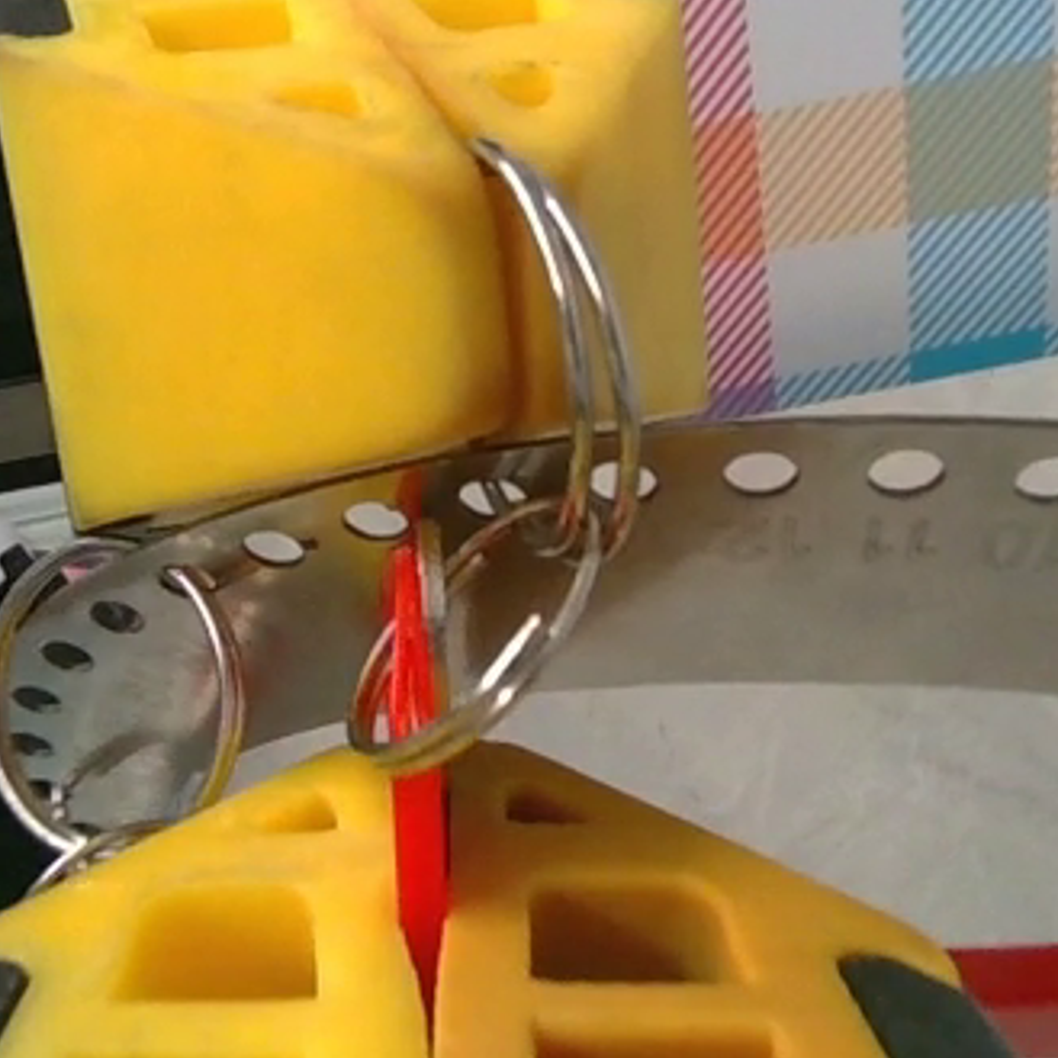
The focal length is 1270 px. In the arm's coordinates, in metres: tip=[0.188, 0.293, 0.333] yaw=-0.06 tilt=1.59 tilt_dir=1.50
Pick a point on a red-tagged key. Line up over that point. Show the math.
Red-tagged key: pixel (426, 930)
Spot straight below the gripper: (426, 825)
Offset right in the image ≈ 0.002 m
Offset up in the image ≈ -0.022 m
Image right, in the arm's axes = (cos(yaw), sin(yaw)) = (cos(-0.06), sin(-0.06)) = (0.998, -0.060)
Image up, in the arm's axes = (-sin(yaw), cos(yaw)) = (0.060, 0.998)
Move = offset right × image right + offset up × image up = 0.002 × (0.998, -0.060) + (-0.022) × (0.060, 0.998) = (0.001, -0.022) m
New position = tip + move = (0.188, 0.293) + (0.001, -0.022) = (0.189, 0.271) m
Distance to move = √(0.001² + (-0.022)²) = 0.022 m
Already lined up (within 0.02 m)? 0.022 ≥ 0.02, so no
